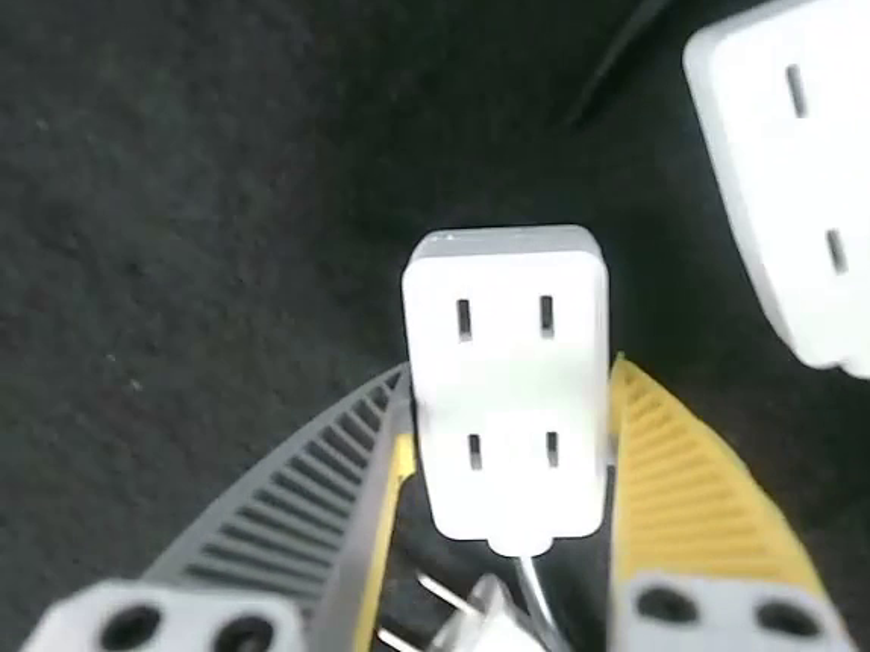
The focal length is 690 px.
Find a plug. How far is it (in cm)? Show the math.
Position in the image: (503, 302)
Edge pixels: (414, 395), (607, 388)
Size in the image = sqrt((607 - 414)^2 + (395 - 388)^2) = 193 px
Real size ≈ 2.9 cm
Distance from the camera = focal length * real size / size in the image = 690 * 2.9 / 193 = 10.4 cm
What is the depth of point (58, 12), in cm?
11.4
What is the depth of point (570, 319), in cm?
9.7
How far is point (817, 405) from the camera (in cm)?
11.9
